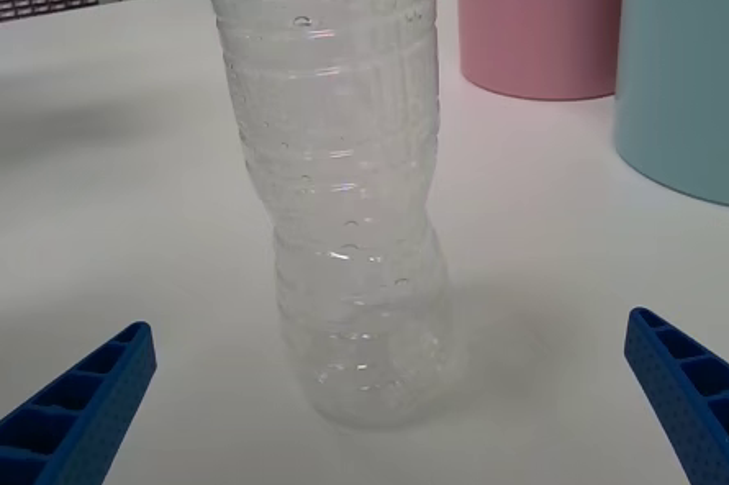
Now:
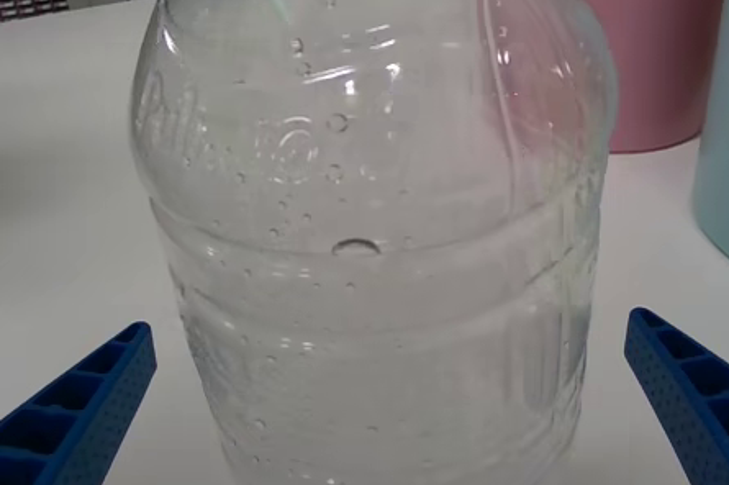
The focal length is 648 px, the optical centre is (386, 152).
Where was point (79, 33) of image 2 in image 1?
[119, 20]
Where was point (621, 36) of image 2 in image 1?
[554, 7]
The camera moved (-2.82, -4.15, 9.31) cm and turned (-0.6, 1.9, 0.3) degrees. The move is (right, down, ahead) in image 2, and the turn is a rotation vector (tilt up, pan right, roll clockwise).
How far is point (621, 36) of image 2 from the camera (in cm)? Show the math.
Match in image 1: (554, 7)
Lens distortion: small
With the camera's turn undone = (554, 7) rotated by (0.6, -1.9, -0.3) degrees = (531, 0)
Parallax in x = 531 - 621 = -90 px
Pixels from centre = 531 - 386 = 145 px
Depth = (focal length * move right - pixels from centre * move ahead) / parallax = (648 * (-2.82) - 145 * 9.31) / (-90) = (-1827.36 - 1349.95) / (-90) = -3177.31 / (-90) = 35.3 cm
